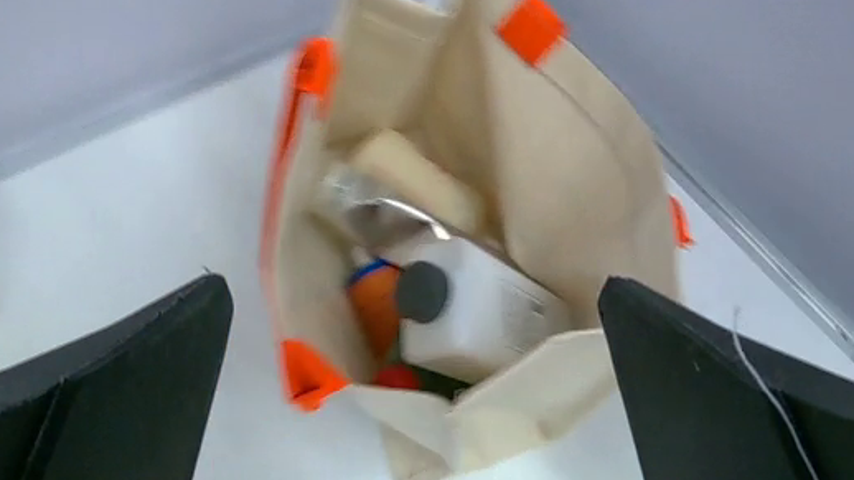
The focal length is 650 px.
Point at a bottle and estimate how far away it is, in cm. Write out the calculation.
Location: (475, 312)
Edges: (440, 371), (508, 264)
Span in pixels = √((508 - 440)² + (371 - 264)²) = 127 px
Actual span ≈ 8.1 cm
Distance = focal length · actual span / span in pixels = 650 · 8.1 / 127 = 41.5 cm
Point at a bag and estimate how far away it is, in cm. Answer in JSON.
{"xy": [482, 81], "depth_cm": 51.5}
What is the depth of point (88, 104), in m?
0.597
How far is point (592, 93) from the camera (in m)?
0.447
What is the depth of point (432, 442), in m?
0.421
